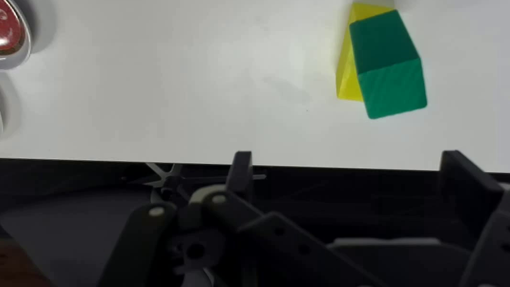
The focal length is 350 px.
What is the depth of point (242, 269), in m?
0.099
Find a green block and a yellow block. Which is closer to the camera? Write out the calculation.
Green block: at (388, 61), depth ≈ 16.6 cm
Yellow block: at (362, 10), depth ≈ 22.6 cm
Compare the depths: 16.6 < 22.6
Closer: green block
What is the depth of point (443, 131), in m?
0.295
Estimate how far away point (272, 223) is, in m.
0.094
